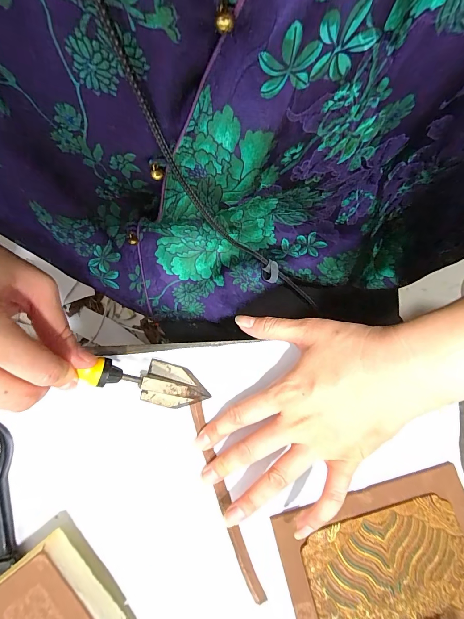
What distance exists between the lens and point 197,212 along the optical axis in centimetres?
25.2

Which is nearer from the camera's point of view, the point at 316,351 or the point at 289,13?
the point at 289,13

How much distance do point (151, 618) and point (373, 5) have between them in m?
0.40

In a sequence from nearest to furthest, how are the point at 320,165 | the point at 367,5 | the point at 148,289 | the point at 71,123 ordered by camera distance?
1. the point at 367,5
2. the point at 71,123
3. the point at 320,165
4. the point at 148,289

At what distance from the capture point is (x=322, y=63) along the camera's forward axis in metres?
0.15

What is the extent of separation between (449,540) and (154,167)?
0.35 meters

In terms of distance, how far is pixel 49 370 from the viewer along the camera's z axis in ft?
0.54

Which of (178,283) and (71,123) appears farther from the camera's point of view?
(178,283)

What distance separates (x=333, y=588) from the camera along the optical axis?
0.748ft

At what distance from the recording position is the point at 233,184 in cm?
21.9

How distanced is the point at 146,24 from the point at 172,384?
21.5 centimetres

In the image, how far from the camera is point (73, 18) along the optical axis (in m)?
0.14

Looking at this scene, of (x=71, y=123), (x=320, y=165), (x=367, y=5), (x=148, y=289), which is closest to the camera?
(x=367, y=5)

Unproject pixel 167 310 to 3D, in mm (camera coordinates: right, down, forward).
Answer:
(-67, 1, 313)

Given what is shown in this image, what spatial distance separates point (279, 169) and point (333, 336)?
0.13 meters

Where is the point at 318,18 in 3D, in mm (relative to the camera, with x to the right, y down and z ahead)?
(40, -134, 138)

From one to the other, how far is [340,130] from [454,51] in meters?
0.06

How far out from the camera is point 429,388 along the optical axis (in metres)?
0.18

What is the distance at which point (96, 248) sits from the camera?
255 millimetres

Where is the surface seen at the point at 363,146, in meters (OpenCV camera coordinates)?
(0.091, -0.113, 0.208)

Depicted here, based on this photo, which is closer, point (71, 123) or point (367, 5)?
point (367, 5)

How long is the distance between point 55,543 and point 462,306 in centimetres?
30.6

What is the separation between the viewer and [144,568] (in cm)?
23.7
